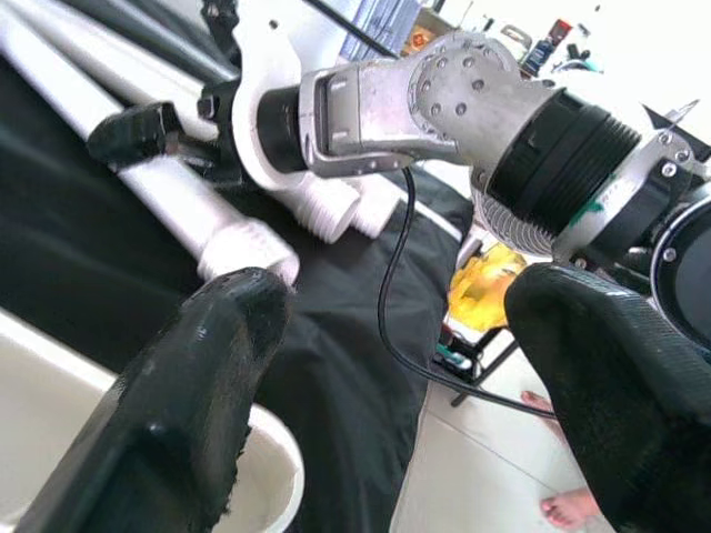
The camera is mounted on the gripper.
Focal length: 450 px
* **the spot at x=336, y=223 depth value:** 34.3 cm
* **the spot at x=41, y=66 z-depth:** 30.7 cm
* **the spot at x=84, y=39 z-depth:** 34.7 cm
* **line length the spot at x=336, y=223 to the spot at x=41, y=66:** 23.1 cm
* **the spot at x=216, y=491/the spot at x=236, y=40 farther from lens:** the spot at x=236, y=40
